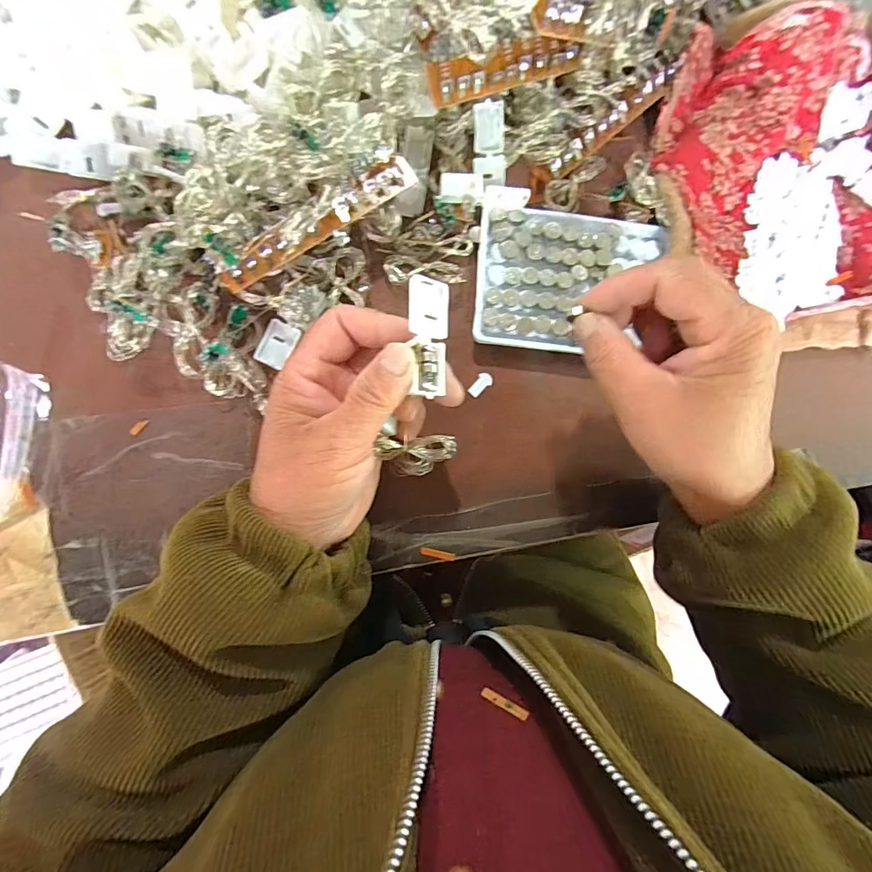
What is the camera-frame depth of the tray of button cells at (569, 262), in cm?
27.7
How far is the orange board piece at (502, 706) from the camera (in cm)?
19.2
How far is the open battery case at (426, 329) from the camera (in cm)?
20.7
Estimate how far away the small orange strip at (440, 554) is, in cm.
26.5
